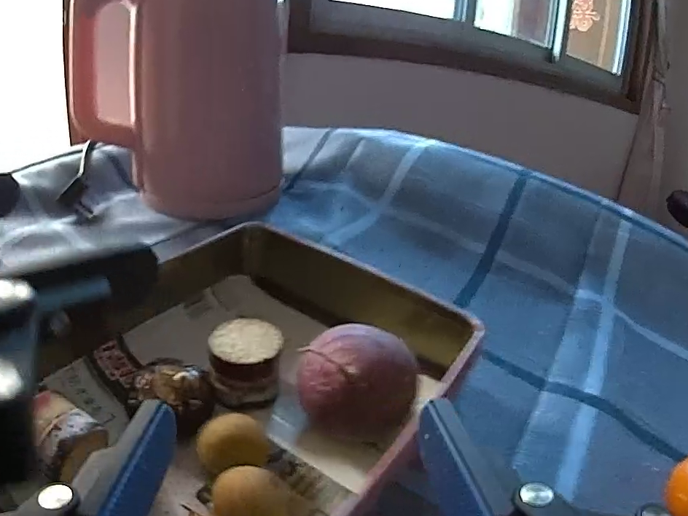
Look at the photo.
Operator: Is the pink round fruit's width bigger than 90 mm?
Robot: nope
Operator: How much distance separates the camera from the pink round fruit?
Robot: ~163 mm
